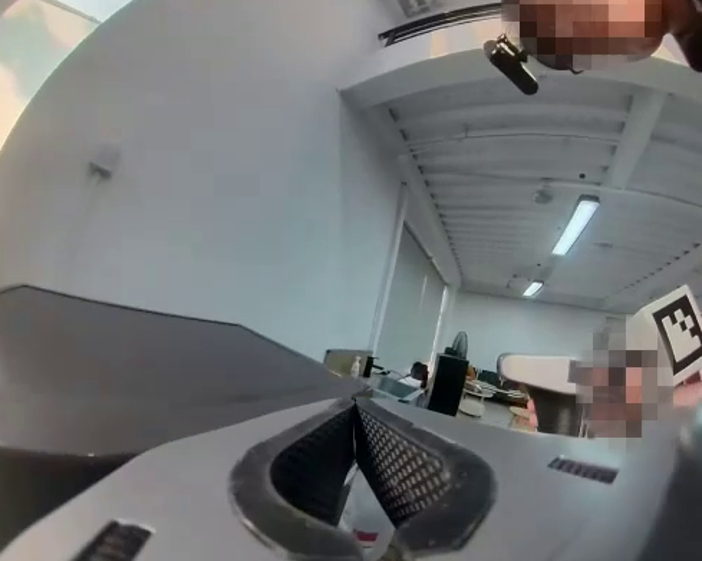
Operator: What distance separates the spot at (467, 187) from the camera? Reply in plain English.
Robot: It's roughly 2.19 m from the lens.
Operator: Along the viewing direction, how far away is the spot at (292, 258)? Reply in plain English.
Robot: I'd estimate 1.12 m.
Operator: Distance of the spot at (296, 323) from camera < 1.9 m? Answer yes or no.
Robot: Yes.
